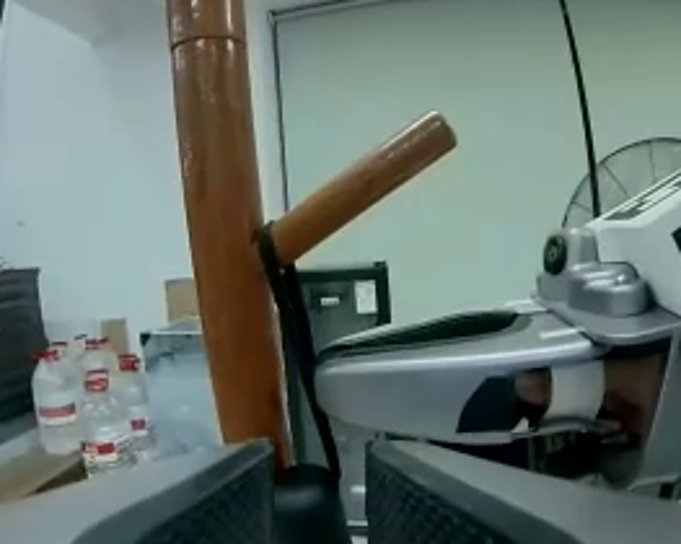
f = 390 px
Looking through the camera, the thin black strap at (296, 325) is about 15 centimetres away.
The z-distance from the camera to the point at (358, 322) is 124 centimetres.
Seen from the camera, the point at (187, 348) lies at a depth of 150 centimetres.
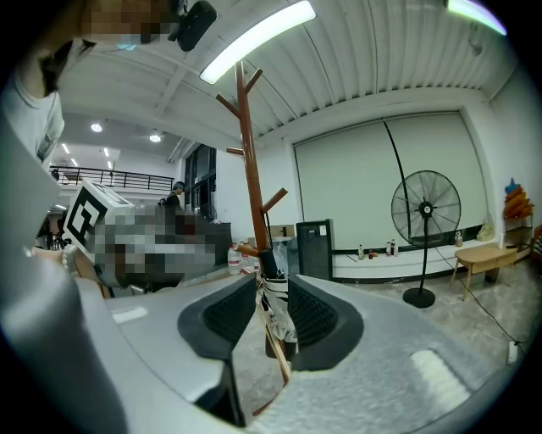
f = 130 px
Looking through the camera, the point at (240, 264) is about 192 centimetres away.
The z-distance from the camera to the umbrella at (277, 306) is 25 centimetres.
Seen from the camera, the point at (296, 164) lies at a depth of 225 centimetres.
